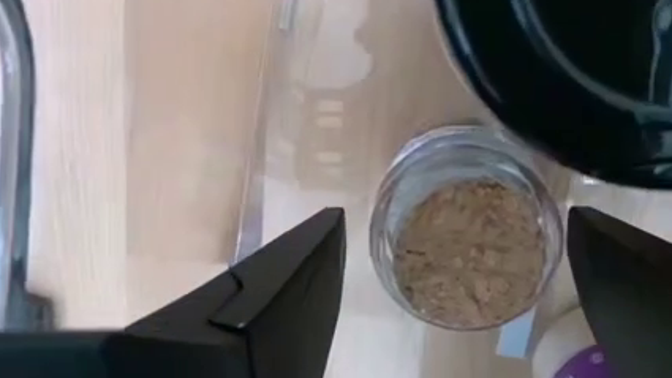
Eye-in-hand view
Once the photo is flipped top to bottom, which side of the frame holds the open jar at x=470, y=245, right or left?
right
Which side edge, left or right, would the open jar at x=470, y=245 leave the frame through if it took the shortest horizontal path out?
right
